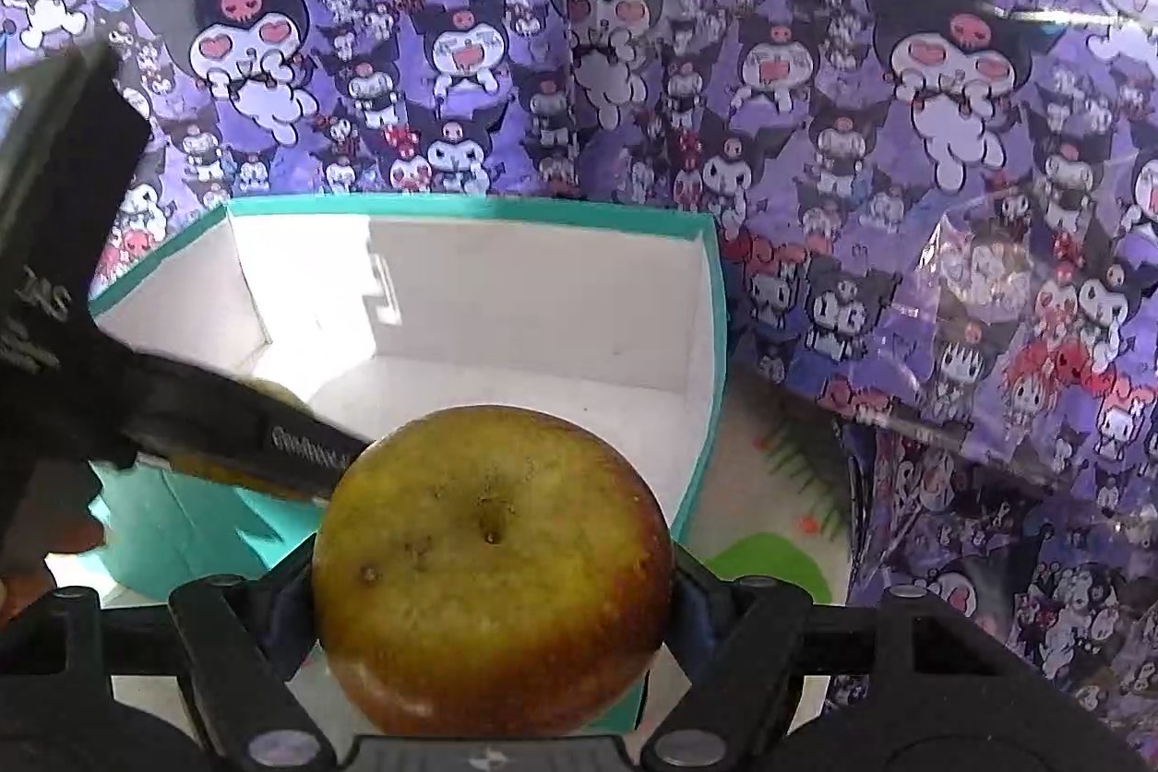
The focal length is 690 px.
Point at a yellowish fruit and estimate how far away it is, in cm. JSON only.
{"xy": [495, 553], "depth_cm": 10.4}
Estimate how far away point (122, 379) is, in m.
0.138
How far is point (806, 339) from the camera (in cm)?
28.0
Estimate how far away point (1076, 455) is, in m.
0.235
